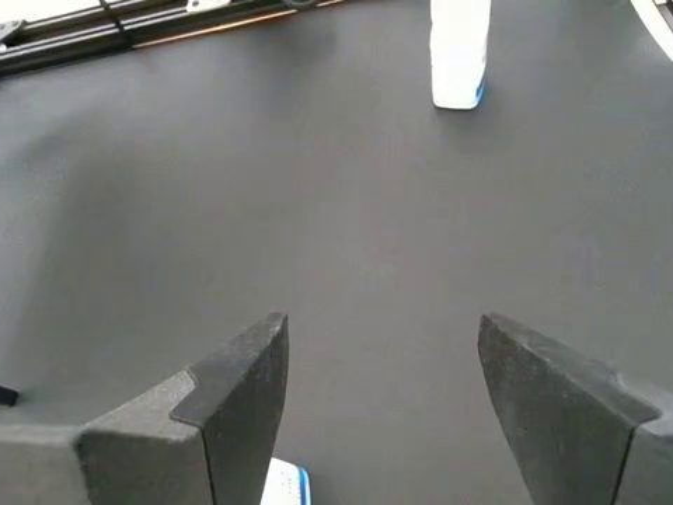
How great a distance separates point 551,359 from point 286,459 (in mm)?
223

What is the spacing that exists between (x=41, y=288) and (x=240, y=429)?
37.6cm

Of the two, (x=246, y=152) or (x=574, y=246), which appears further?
(x=246, y=152)

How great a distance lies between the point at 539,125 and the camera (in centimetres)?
34.7

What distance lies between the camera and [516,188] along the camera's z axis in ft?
1.060

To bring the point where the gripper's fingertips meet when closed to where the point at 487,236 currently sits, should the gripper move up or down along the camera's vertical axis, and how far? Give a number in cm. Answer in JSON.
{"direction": "up", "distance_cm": 3.1}

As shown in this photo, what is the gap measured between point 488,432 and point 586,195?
0.175 m

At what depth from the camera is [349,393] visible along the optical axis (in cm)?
27.5

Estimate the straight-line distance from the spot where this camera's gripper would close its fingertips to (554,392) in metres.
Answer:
0.044

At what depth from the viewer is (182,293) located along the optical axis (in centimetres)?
33.9

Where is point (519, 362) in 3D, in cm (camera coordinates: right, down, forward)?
(3.4, 2.1, 8.4)

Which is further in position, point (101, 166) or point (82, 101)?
point (82, 101)

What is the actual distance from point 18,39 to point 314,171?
18.45 inches

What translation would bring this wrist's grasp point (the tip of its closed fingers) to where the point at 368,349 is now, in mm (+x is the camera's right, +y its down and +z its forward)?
(9, 41, 178)

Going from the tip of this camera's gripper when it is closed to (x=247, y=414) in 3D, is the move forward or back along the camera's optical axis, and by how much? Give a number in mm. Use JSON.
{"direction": "back", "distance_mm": 33}

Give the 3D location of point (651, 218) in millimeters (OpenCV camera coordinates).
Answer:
(204, -22, 290)

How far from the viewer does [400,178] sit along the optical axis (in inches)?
13.78

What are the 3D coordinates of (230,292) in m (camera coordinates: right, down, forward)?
(-0.077, 0.029, 0.331)

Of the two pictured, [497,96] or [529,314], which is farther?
[497,96]

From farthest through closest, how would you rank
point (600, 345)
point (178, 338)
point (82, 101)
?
1. point (82, 101)
2. point (178, 338)
3. point (600, 345)

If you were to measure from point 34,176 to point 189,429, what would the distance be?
1.614ft

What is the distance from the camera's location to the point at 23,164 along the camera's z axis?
0.462 m

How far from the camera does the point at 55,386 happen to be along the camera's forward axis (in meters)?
0.322

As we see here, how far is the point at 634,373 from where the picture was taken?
247 millimetres

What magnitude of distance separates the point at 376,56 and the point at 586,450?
419mm

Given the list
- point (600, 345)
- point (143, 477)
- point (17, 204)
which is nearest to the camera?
point (143, 477)

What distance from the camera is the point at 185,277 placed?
347 millimetres
